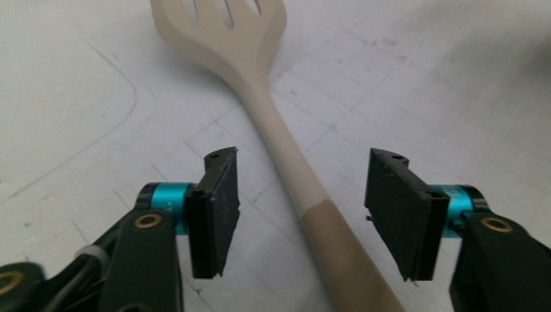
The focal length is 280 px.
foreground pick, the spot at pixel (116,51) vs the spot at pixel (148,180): The spot at pixel (148,180).
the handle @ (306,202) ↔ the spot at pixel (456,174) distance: 7.7 cm.
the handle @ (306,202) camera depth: 12.1 cm.
